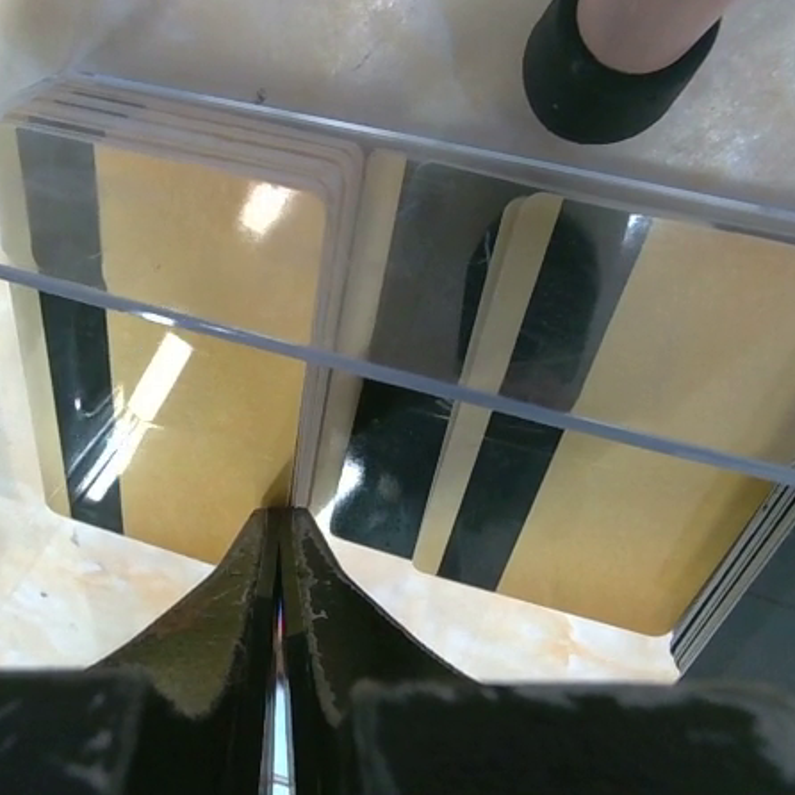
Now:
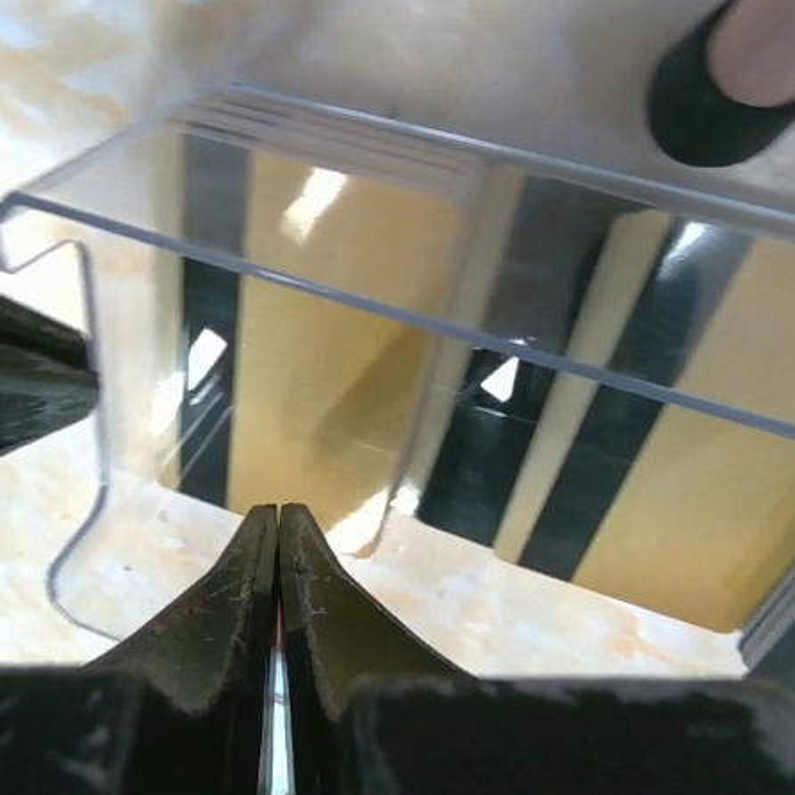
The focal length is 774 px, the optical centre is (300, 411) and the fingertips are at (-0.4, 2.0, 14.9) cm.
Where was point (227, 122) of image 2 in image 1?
[71, 115]
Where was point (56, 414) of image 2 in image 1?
out of view
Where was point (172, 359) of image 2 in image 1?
[45, 377]
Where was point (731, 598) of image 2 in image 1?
[663, 599]
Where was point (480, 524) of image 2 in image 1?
[397, 537]
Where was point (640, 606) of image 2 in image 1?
[569, 613]
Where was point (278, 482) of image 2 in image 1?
[175, 505]
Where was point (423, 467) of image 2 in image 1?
[332, 480]
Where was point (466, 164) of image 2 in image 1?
[340, 153]
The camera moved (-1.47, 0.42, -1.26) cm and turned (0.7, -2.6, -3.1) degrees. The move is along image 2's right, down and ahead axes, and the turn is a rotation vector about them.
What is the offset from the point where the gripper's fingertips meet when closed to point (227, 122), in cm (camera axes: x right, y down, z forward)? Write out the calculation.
Same point in image 1: (71, 115)
Lens distortion: small
With the camera's turn undone = (71, 115) rotated by (-0.7, 2.6, 3.1) degrees = (125, 118)
Parallax in x = 125 - 227 = -102 px
Pixels from centre = 125 - 300 = -175 px
Depth = (focal length * move right - pixels from centre * move ahead) / parallax = (774 * (-1.47) - (-175) * (-1.26)) / (-102) = (-1137.78 - 220.5) / (-102) = -1358.28 / (-102) = 13.3 cm
Right of the camera = (x - centre x) * depth / focal length = (227 - 300) * 13.3 / 774 = -1.3 cm
Down from the camera = (y - centre y) * depth / focal length = (122 - 411) * 13.3 / 774 = -5.0 cm
Offset = (right, down, depth) - fingertips = (-1.3, -5.0, 13.3) - (-0.4, 2.0, 14.9) = (-0.9, -7.0, -1.6) cm
If I closed now, would that point be between the fingertips? no
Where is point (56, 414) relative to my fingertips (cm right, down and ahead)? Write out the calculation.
Same point in image 1: out of view, so can't triangulate
Depth ≈ 13.6 cm
Right of the camera = (x - centre x) * depth / focal length = (56 - 300) * 13.6 / 774 = -4.3 cm
Down from the camera = (y - centre y) * depth / focal length = (414 - 411) * 13.6 / 774 = 0.1 cm
Offset = (right, down, depth) - fingertips = (-4.3, 0.1, 13.6) - (-0.4, 2.0, 14.9) = (-3.9, -1.9, -1.3) cm
If I closed now, would that point be between the fingertips? no
